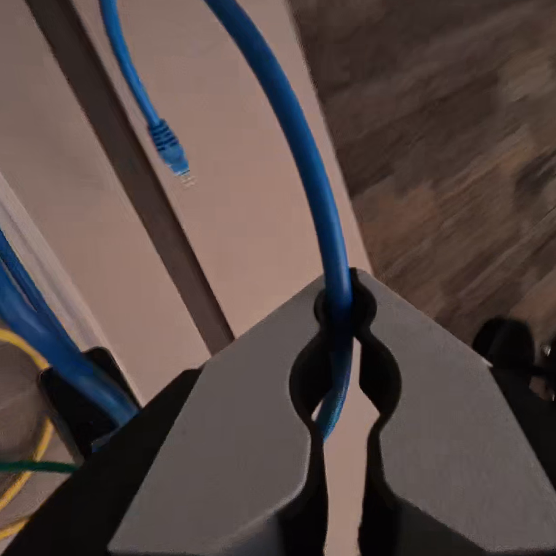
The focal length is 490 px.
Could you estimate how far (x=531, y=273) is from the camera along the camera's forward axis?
197.2 cm

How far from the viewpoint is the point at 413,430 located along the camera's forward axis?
7.8 centimetres

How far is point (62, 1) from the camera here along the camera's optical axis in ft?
1.07

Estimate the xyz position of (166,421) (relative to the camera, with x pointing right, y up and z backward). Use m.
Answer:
(-0.018, -0.025, -0.088)

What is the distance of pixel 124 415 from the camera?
0.14m

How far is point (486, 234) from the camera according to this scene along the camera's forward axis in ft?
5.80

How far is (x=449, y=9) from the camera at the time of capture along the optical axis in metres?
1.56

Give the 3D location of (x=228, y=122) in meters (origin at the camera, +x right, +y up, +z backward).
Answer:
(-0.032, 0.112, -0.387)

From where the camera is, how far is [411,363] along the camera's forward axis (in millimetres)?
94

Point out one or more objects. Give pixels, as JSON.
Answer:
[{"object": "blue ethernet cord", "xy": [273, 85]}]

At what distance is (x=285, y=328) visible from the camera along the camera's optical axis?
0.11 metres
